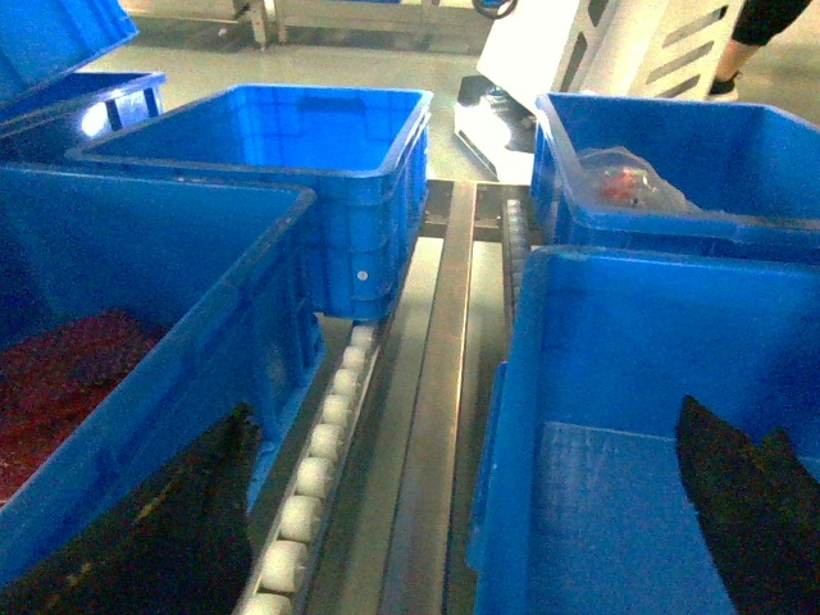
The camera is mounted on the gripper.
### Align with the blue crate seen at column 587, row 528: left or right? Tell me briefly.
Easy: right.

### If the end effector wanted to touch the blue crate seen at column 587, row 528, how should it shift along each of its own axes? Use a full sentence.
You'd move 103 mm to the right, 225 mm down and 147 mm forward.

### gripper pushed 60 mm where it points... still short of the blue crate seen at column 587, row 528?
Yes

